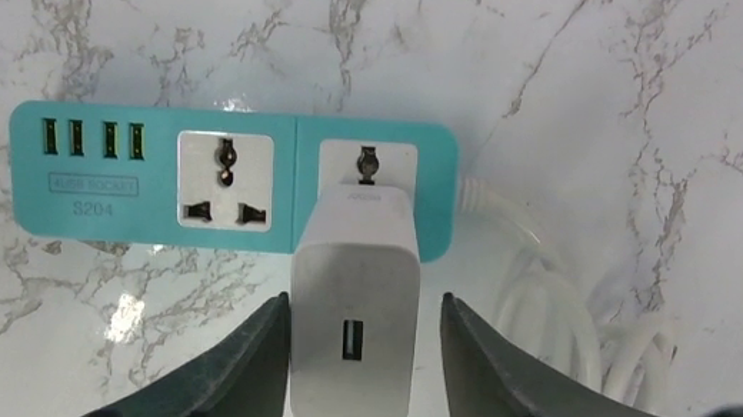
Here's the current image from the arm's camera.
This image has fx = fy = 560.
Is the white plug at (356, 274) farther from the camera than the teal power strip? Pick farther if so, closer if not.
[a] closer
[b] farther
Answer:
a
Is the socket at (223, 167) too wide to fit in the gripper, which opens to 6 centimeters?
[a] Yes
[b] No
Answer:
b
Pretend the robot grabs the white plug and brings it to the socket. Does the gripper carry it left or right in the frame?
[a] left
[b] right
Answer:
a
Determine if the teal power strip sits right or left of the socket in the picture.
[a] left
[b] right
Answer:
a
Tell me whether the white plug needs to go down or up in the image to reach the teal power strip.
[a] up
[b] down
Answer:
a
